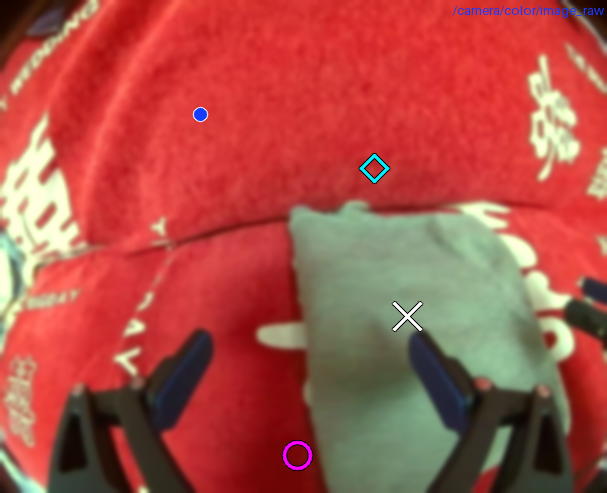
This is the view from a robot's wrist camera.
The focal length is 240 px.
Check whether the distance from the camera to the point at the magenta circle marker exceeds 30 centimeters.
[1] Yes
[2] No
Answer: [2] No
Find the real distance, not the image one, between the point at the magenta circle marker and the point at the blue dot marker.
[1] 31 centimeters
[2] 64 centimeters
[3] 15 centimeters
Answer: [1] 31 centimeters
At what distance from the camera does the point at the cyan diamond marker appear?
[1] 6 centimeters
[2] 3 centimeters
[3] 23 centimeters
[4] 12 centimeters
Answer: [3] 23 centimeters
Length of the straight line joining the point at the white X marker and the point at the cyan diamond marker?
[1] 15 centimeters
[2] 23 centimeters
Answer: [1] 15 centimeters
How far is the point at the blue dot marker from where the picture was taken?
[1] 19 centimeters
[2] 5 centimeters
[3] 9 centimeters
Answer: [1] 19 centimeters
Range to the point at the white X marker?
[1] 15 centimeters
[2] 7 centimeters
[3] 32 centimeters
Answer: [1] 15 centimeters
